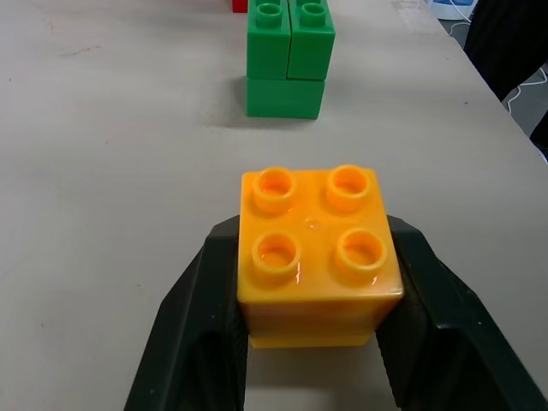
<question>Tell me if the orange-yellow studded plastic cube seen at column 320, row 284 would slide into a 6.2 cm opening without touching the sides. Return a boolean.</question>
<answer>True</answer>
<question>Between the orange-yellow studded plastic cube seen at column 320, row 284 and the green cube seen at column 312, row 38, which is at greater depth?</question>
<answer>The green cube</answer>
